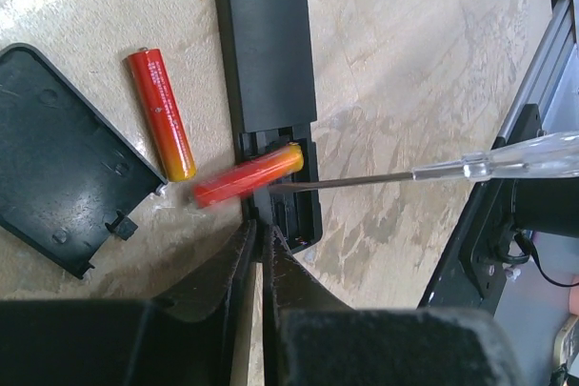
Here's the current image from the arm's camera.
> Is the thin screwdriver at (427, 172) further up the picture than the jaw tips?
yes
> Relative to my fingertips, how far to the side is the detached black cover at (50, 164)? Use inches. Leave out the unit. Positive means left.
+2.2
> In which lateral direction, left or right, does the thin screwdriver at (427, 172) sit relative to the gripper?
right
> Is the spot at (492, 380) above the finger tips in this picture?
no
